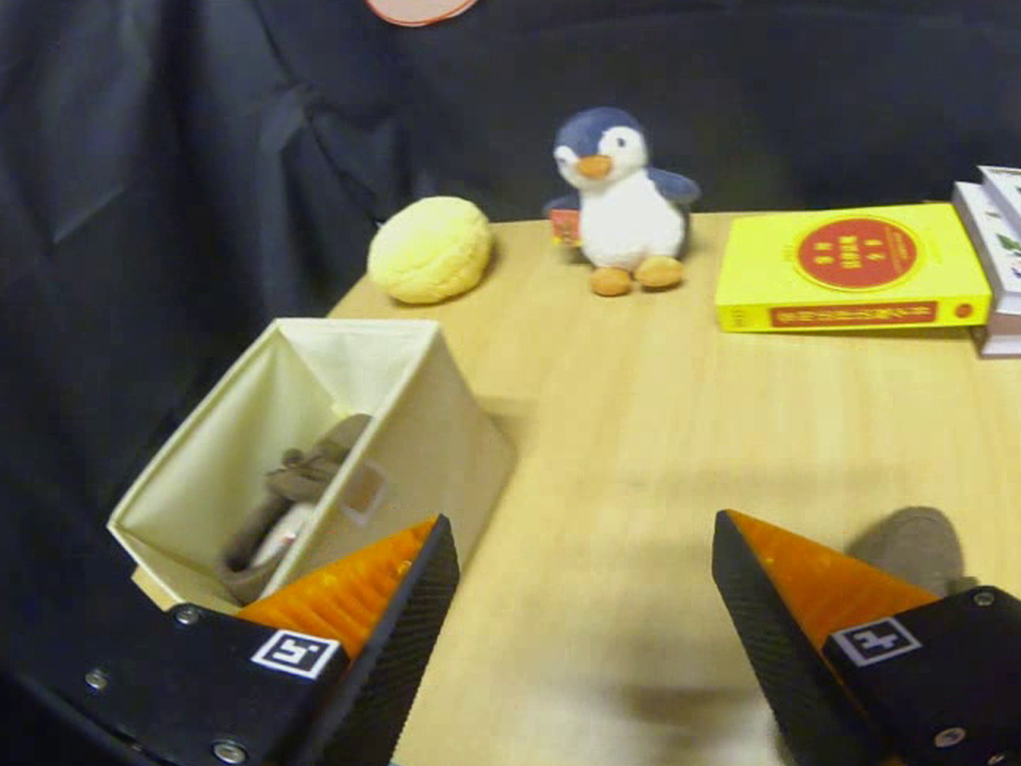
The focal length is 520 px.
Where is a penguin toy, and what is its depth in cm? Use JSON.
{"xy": [620, 199], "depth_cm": 54.5}
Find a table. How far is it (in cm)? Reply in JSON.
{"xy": [661, 436], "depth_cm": 42.0}
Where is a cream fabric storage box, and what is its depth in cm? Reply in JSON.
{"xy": [441, 436], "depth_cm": 32.6}
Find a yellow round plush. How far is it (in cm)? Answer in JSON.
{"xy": [431, 248], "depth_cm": 60.7}
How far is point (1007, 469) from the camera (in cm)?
29.1
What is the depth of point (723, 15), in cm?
54.3
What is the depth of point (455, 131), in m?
0.870
